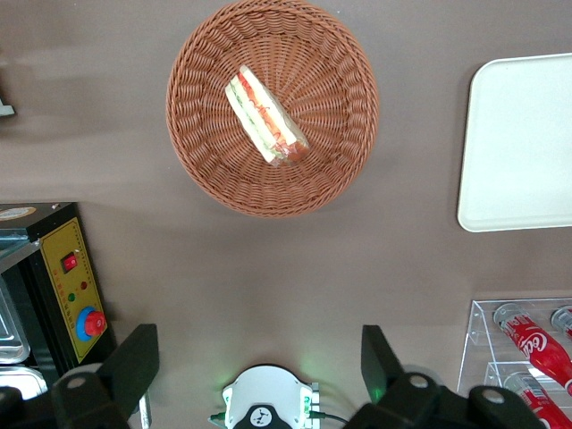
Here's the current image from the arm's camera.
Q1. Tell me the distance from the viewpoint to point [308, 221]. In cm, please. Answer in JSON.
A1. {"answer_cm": 59.0}

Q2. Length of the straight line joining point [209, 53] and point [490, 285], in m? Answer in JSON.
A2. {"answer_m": 0.609}

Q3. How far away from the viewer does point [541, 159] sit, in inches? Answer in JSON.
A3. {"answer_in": 21.2}

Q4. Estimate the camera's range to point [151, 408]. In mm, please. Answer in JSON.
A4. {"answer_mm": 768}

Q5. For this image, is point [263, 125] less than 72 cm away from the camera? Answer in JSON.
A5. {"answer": true}

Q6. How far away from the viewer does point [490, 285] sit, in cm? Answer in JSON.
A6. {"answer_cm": 62.7}

